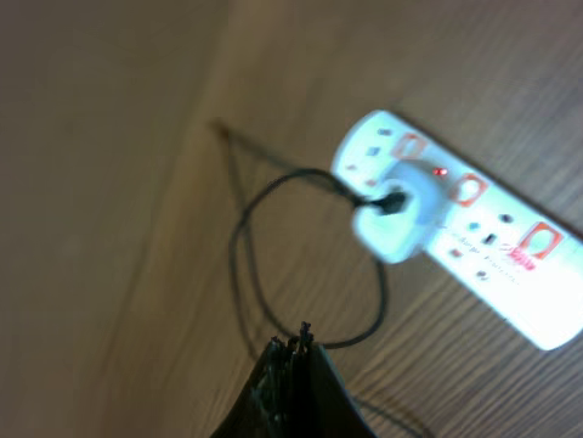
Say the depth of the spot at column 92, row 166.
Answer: Its depth is about 50.2 centimeters.
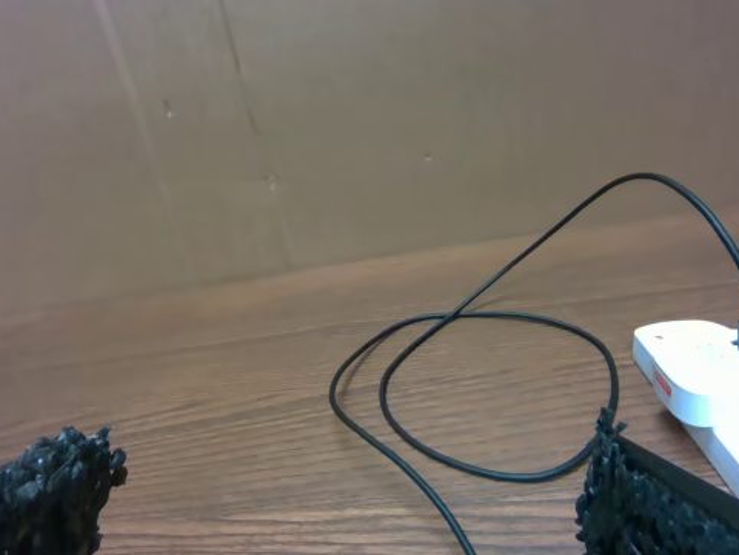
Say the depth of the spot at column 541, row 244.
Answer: Its depth is about 57.2 centimeters.
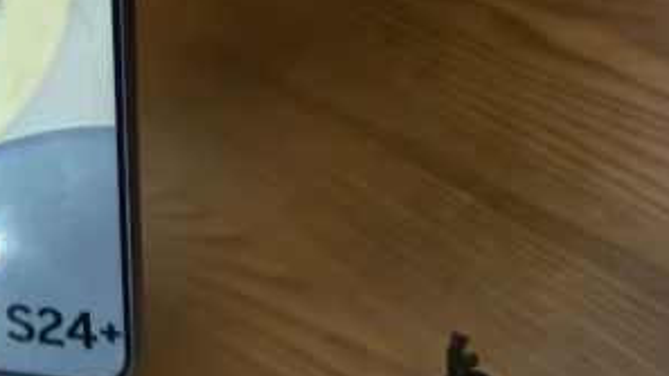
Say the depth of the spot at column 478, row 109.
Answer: Its depth is about 32.4 centimeters.
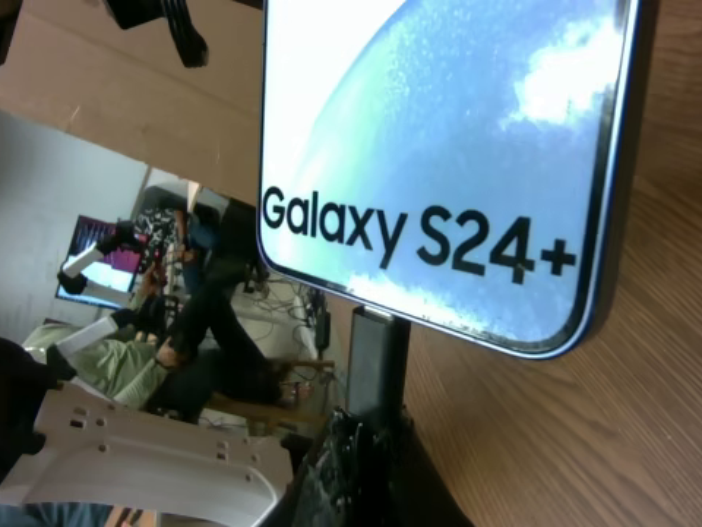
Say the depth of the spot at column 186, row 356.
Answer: Its depth is about 183.0 centimeters.
